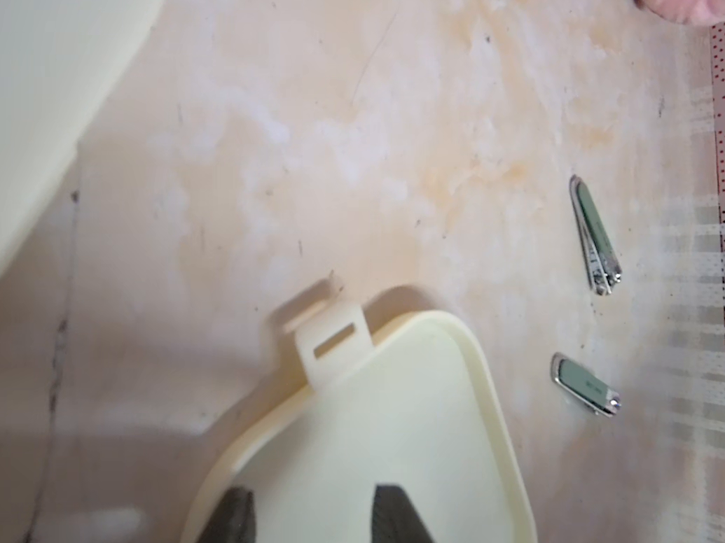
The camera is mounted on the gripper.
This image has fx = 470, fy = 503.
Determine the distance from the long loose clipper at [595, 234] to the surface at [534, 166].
0.055 meters

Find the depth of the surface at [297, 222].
0.110 meters

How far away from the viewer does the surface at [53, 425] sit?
0.073 meters

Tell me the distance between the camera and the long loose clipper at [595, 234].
0.237 meters

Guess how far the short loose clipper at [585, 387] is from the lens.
0.226 meters

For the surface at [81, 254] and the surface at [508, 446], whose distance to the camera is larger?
the surface at [508, 446]

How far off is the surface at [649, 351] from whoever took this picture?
0.322 meters

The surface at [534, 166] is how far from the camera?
0.204 meters

